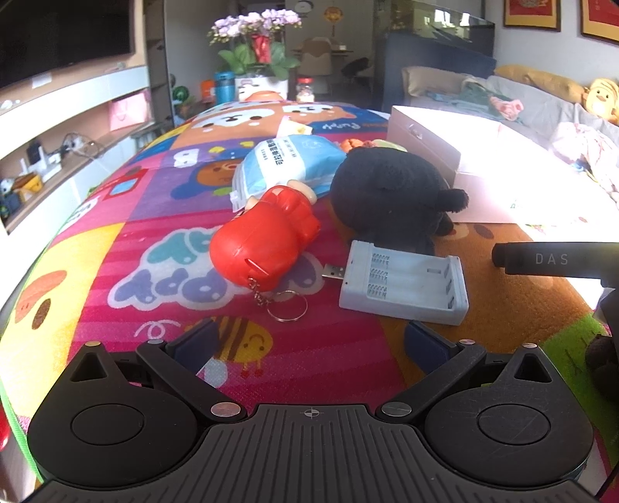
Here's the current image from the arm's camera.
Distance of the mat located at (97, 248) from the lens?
Approximately 20.6 cm.
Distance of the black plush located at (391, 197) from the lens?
Approximately 19.1 cm.
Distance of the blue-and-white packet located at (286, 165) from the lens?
Approximately 23.8 cm.
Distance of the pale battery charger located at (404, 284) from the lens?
Approximately 16.5 cm.
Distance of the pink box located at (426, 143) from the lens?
Approximately 25.9 cm.
